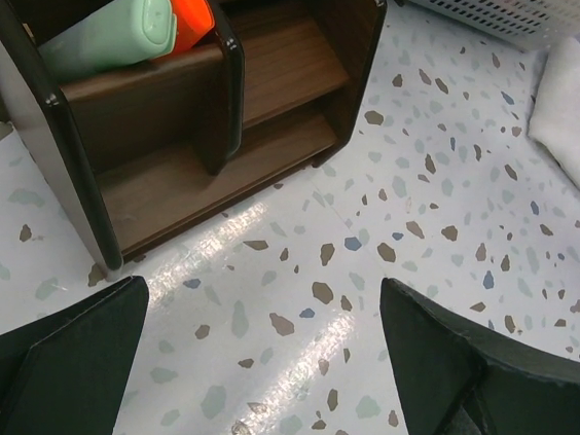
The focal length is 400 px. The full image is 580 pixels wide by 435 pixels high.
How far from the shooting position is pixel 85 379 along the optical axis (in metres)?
0.100

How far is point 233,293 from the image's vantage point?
0.891 feet

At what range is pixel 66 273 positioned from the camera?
235 mm

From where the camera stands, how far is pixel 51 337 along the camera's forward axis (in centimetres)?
8.7

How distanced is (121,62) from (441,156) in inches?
12.90

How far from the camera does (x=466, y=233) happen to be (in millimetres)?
377

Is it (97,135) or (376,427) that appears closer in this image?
(97,135)

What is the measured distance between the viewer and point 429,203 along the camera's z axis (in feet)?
1.216

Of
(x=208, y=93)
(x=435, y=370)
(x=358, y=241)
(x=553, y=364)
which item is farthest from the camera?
(x=358, y=241)

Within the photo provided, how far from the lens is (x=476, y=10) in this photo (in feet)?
1.470

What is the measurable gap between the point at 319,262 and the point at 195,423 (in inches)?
5.39

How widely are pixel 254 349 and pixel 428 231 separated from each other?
0.623ft

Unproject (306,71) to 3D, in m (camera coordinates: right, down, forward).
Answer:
(0.010, -0.089, 0.245)

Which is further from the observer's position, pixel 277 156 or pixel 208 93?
pixel 277 156

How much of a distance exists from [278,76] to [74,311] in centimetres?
17.6

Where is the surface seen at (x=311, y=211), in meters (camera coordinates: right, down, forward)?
(0.017, -0.005, 0.317)

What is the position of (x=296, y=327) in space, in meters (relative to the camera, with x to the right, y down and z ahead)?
(0.005, 0.077, 0.282)

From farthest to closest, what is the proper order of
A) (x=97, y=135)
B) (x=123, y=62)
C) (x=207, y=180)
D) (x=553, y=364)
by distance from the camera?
(x=207, y=180), (x=97, y=135), (x=123, y=62), (x=553, y=364)

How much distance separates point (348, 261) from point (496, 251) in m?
0.168

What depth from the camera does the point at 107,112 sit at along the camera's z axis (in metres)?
0.162

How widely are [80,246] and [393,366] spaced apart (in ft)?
0.655

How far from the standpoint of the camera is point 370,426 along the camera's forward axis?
0.918 feet
